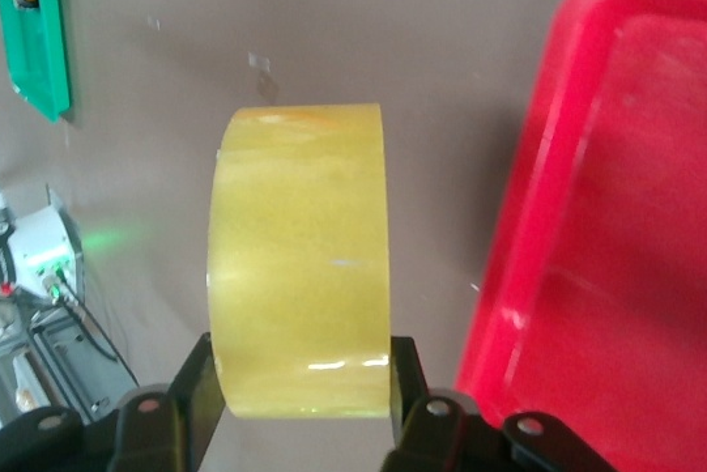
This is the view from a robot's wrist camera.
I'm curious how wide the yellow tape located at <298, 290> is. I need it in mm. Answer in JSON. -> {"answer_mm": 46}
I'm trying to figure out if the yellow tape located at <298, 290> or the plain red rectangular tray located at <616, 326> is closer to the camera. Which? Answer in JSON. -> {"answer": "yellow tape"}
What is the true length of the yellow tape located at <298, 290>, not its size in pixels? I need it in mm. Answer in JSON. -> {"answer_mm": 89}
